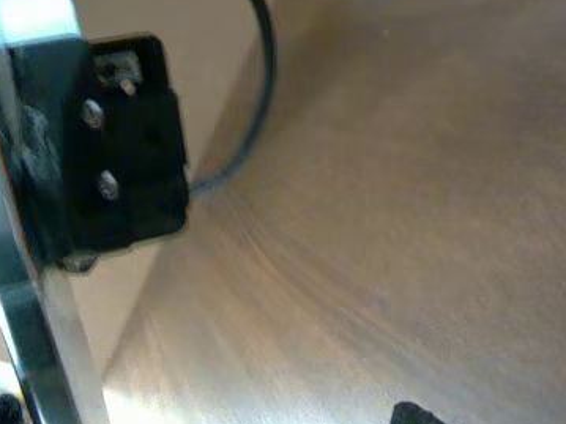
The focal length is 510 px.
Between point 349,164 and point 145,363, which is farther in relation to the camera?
point 145,363

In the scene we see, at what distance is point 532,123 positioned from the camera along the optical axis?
33.8 cm

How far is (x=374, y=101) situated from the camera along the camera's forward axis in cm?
48.8

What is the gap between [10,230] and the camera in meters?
0.082

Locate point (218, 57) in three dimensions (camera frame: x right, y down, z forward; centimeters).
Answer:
(-10.7, -25.0, 83.5)

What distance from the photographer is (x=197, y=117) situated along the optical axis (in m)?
0.846

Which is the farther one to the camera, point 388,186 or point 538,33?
point 388,186

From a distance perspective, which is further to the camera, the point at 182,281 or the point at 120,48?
the point at 182,281

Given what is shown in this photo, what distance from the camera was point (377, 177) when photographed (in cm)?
44.2

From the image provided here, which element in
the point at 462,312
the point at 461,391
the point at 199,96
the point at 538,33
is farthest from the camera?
the point at 199,96

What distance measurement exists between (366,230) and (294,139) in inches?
8.02

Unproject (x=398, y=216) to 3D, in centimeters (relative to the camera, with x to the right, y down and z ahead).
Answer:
(8.5, 0.4, 40.3)

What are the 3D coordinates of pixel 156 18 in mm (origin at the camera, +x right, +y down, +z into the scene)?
(-197, -302, 790)

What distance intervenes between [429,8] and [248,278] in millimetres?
311

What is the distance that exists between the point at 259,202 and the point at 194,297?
0.520 feet

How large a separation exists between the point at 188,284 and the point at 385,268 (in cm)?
36.8

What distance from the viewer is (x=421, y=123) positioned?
0.422 meters

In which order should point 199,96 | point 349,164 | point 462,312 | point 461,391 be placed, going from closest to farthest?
1. point 461,391
2. point 462,312
3. point 349,164
4. point 199,96

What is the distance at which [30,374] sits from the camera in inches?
3.31

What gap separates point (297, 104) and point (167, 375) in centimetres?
37.4

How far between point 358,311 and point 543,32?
8.76 inches

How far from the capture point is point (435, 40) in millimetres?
449

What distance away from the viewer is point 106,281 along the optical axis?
0.850 metres
